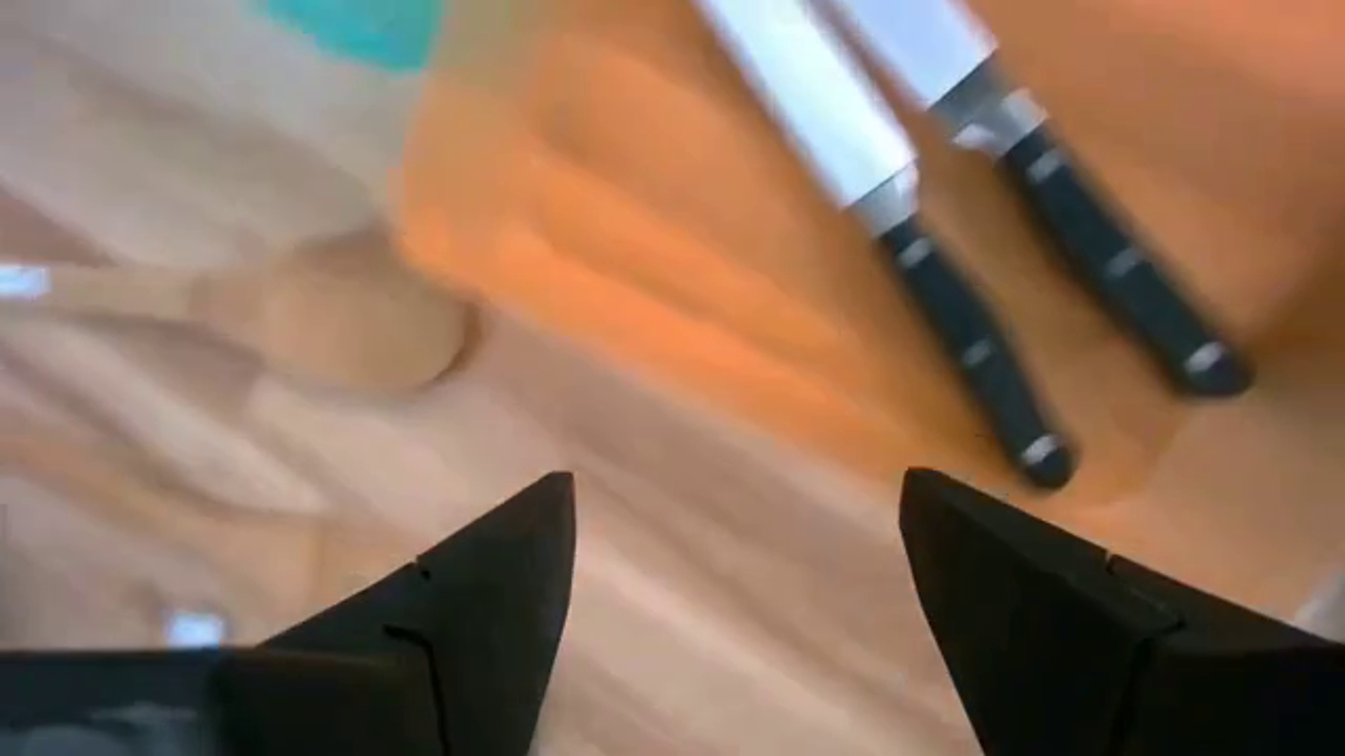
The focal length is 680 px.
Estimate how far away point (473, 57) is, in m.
0.248
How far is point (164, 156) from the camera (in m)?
0.287
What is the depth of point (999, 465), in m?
0.230
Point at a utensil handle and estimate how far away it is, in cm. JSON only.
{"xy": [64, 290], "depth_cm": 30.3}
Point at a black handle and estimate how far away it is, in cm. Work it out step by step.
Location: (1192, 353)
Opposite edges: (1012, 147), (1228, 396)
Size in pixels = √((1228 − 1012)² + (396 − 147)²) = 330 px
Physical size ≈ 9.8 cm
Distance = focal length × physical size / size in pixels = 680 × 9.8 / 330 = 20.2 cm
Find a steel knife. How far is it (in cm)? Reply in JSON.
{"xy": [814, 93], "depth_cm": 21.6}
